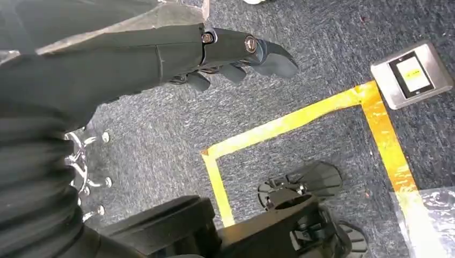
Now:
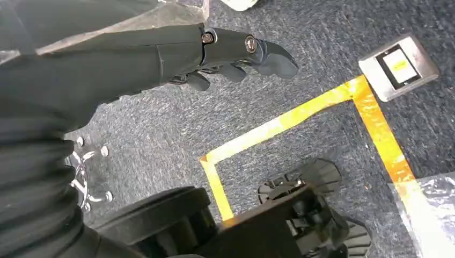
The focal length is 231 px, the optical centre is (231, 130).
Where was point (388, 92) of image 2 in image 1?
[398, 100]
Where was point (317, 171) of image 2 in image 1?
[319, 174]
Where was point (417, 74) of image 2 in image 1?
[430, 84]
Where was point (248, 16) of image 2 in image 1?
[259, 10]
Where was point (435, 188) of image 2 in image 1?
[437, 201]
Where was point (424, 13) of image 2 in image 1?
[443, 20]
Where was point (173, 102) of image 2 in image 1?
[178, 93]
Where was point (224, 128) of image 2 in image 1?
[228, 123]
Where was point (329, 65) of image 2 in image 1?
[339, 67]
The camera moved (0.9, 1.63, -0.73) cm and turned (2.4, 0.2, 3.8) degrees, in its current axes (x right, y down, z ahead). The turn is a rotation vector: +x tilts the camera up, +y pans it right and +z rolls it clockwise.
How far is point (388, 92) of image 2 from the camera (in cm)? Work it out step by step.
Match in image 1: (398, 100)
Lens distortion: small
Without the rotation = (398, 100) rotated by (-2.4, -0.2, -3.8) degrees = (394, 99)
Disparity in y = 99 - 92 = 7 px, too small to triangulate
Depth by eye: about 51.8 cm
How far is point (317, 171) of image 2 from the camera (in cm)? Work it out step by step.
Match in image 1: (319, 174)
Lens distortion: small
Without the rotation = (319, 174) rotated by (-2.4, -0.2, -3.8) degrees = (322, 178)
Disparity in y = 178 - 171 = 7 px, too small to triangulate
Depth by eye: about 58.5 cm
